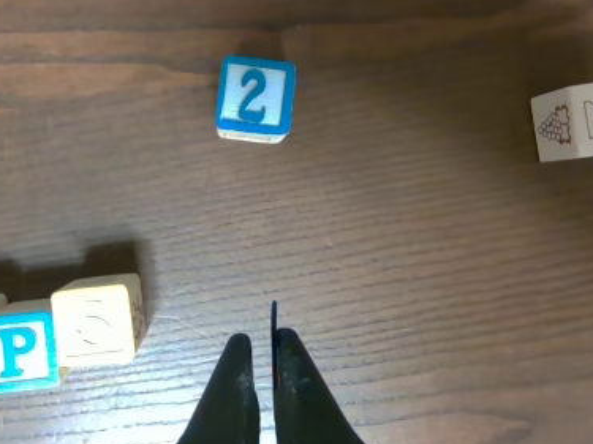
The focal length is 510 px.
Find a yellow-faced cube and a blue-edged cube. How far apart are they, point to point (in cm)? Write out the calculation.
Yellow-faced cube: pixel (100, 321), depth ≈ 20.0 cm
Blue-edged cube: pixel (15, 329), depth ≈ 19.8 cm
Difference in the image plane ≈ 3.3 cm
Depth difference = 20.0 - 19.8 = 0.2 cm
Total distance = √(difference in the image plane² + depth difference²) = √(3.3² + 0.2²) = 3.3 cm
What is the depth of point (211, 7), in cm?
23.5
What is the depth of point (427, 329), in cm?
23.7
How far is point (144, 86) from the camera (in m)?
0.233
